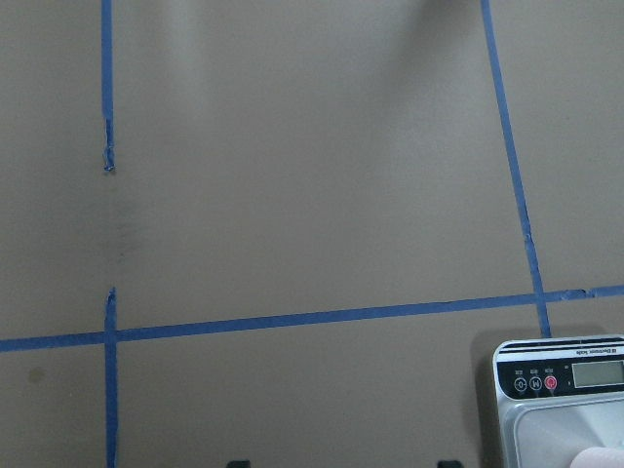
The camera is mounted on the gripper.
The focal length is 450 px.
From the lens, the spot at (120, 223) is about 41.0 centimeters away.
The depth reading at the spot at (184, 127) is 43.5 centimeters.
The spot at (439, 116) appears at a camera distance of 47.0 centimeters.
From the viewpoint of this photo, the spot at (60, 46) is 43.5 centimeters away.
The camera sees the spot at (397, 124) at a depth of 46.3 centimeters.
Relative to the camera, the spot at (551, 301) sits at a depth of 44.7 centimeters.
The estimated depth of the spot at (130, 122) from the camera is 42.9 centimeters.
